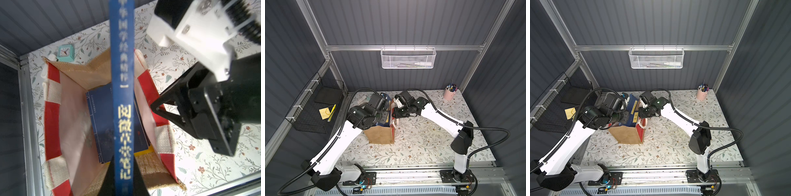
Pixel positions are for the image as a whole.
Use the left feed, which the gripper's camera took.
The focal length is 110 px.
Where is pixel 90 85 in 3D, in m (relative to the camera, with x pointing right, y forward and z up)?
(-0.110, 0.295, 0.033)

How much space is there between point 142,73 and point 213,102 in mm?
127

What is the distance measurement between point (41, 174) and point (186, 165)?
0.497 meters

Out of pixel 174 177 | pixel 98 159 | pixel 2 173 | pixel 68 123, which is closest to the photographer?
pixel 174 177

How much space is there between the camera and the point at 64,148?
7.30 inches

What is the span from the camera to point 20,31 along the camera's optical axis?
0.413 m

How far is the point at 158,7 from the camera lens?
0.104 metres

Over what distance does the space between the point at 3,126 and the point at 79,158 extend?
412 mm

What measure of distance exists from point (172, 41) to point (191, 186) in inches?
16.41

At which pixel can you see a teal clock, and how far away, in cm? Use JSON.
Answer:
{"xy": [65, 52], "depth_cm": 44.7}

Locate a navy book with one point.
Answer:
(122,94)

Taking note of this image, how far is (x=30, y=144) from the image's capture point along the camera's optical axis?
404 millimetres

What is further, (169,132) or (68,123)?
(68,123)

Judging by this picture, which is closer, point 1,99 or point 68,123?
point 68,123

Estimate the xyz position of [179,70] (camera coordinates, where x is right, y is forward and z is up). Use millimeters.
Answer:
(184, 437, 99)

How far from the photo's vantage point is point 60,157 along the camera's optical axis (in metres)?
0.172

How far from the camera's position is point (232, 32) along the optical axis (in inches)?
3.84

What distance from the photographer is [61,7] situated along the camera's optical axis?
404 mm

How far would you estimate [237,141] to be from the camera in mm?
108
